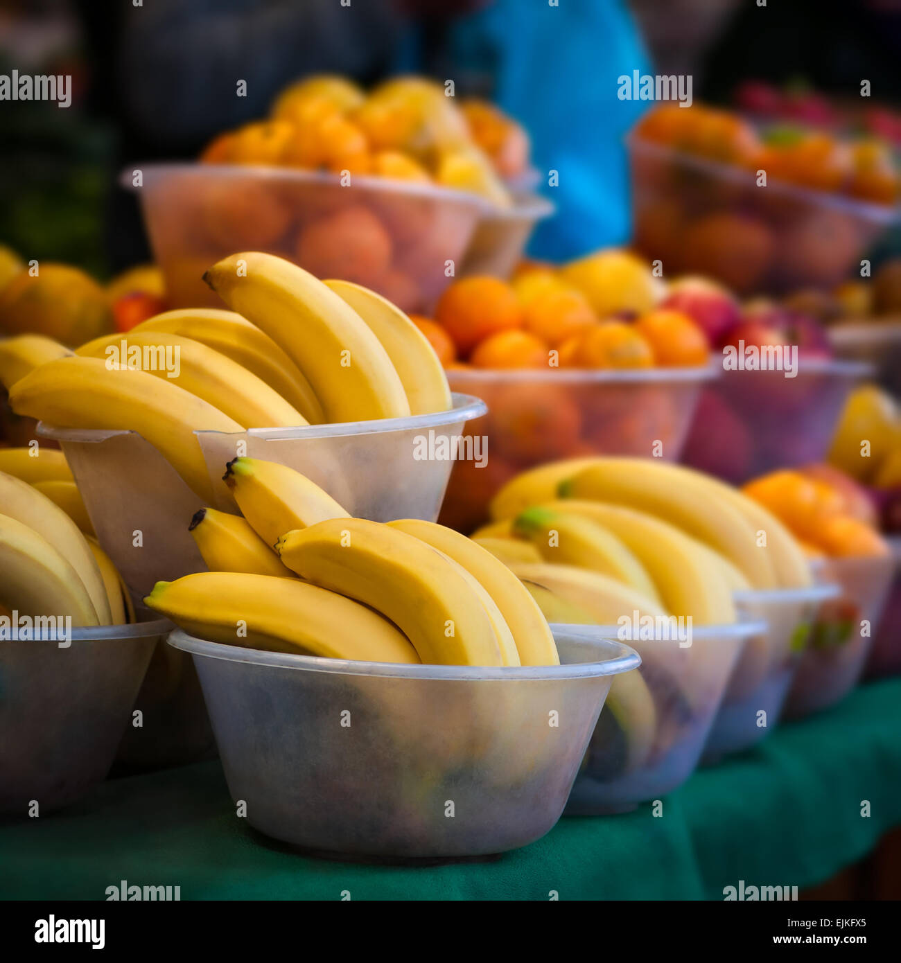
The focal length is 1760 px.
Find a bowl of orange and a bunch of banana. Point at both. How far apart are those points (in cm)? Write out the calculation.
Bowl of orange: at (565, 368), depth: about 132.3 cm
Bunch of banana: at (235, 363), depth: about 97.6 cm
Difference in the image plane: about 20.7 cm
Depth difference = 132.3 - 97.6 = 34.7 cm
Distance = sqrt(difference in the image plane^2 + depth difference^2) = sqrt(20.7^2 + 34.7^2) = 40.4 cm
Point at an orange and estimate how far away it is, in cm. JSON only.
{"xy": [346, 246], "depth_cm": 123.5}
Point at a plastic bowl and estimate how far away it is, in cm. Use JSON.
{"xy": [401, 747], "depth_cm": 85.4}
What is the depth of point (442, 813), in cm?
86.8
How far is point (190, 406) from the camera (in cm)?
92.6
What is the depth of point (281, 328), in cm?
97.0
